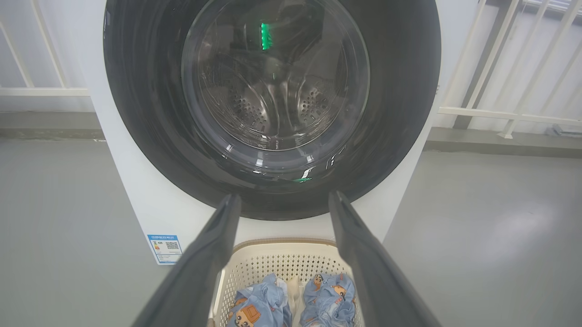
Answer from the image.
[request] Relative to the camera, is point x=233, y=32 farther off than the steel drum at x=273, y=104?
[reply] no
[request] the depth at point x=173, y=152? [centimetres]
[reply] 37.9 centimetres
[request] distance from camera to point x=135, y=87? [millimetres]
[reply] 318 millimetres
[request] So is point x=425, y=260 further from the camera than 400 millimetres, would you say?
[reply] yes
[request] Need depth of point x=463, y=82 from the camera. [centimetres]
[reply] 132.3 centimetres
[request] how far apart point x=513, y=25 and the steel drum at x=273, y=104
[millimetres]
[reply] 1586 millimetres
